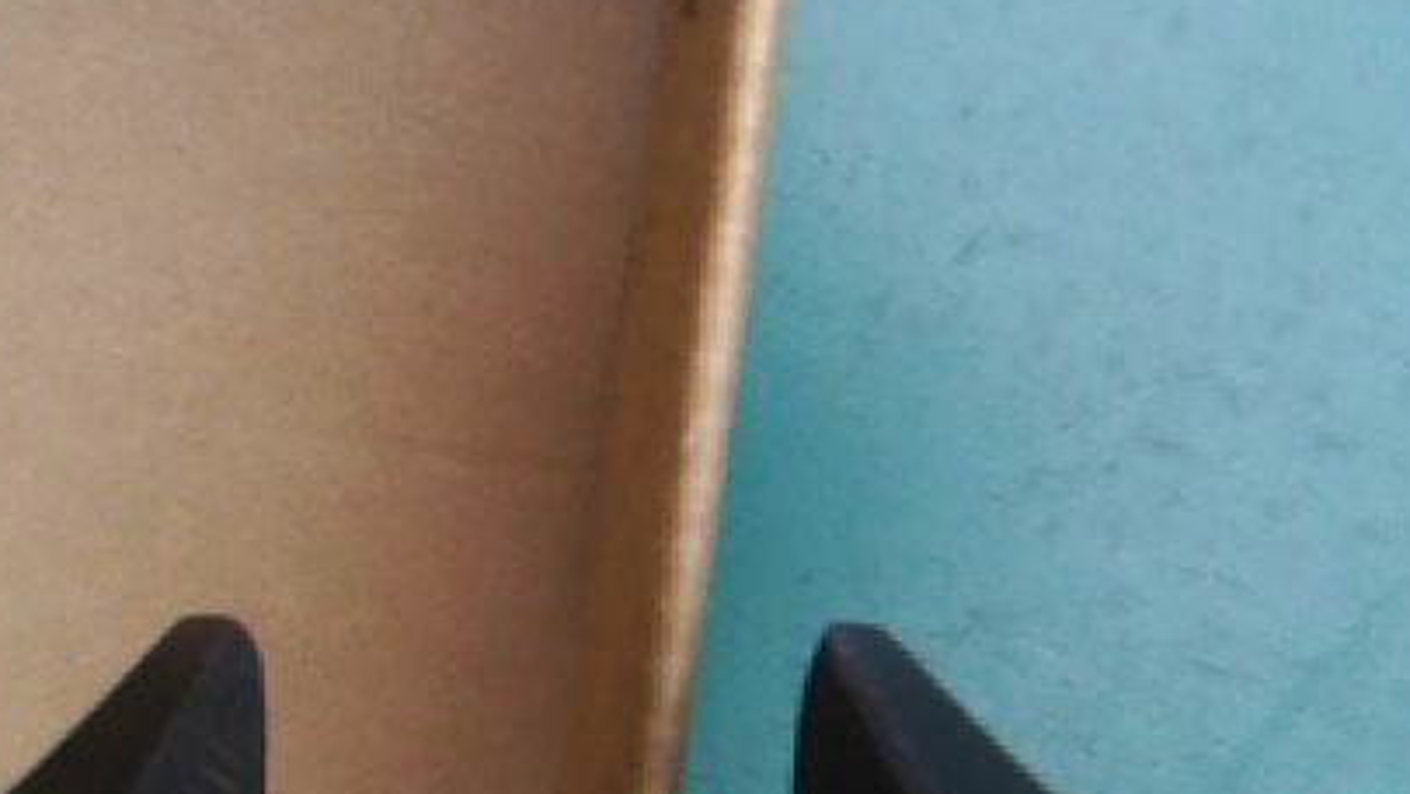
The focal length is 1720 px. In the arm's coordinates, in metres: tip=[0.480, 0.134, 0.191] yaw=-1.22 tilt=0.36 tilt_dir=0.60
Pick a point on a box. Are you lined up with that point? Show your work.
Box: pixel (88, 57)
Where the gripper would land: (587, 534)
Gap right in the image ≈ -0.065 m
Gap up in the image ≈ 0.060 m
Image right, in the arm's axes = (cos(yaw), sin(yaw)) = (cos(-1.22), sin(-1.22)) = (0.344, -0.939)
Image up, in the arm's axes = (-sin(yaw), cos(yaw)) = (0.939, 0.344)
Move = gap right · image right + gap up · image up = -0.065 · (0.344, -0.939) + 0.060 · (0.939, 0.344) = (0.034, 0.082) m
Goal = tip + move = (0.480, 0.134) + (0.034, 0.082) = (0.514, 0.216) m
Length of the move = √(0.034² + 0.082²) = 0.089 m
Lined up (within 0.02 m)? 0.089 ≥ 0.02, so no
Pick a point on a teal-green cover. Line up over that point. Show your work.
Teal-green cover: pixel (1188, 363)
Where the gripper would land: (587, 534)
Gap right in the image ≈ 0.073 m
Gap up in the image ≈ 0.023 m
Image right, in the arm's axes = (cos(yaw), sin(yaw)) = (cos(-1.22), sin(-1.22)) = (0.344, -0.939)
Image up, in the arm's axes = (-sin(yaw), cos(yaw)) = (0.939, 0.344)
Move = gap right · image right + gap up · image up = 0.073 · (0.344, -0.939) + 0.023 · (0.939, 0.344) = (0.047, -0.061) m
Goal = tip + move = (0.480, 0.134) + (0.047, -0.061) = (0.527, 0.073) m
Length of the move = √(0.047² + (-0.061)²) = 0.077 m
Lined up already (within 0.02 m)? 0.077 ≥ 0.02, so no
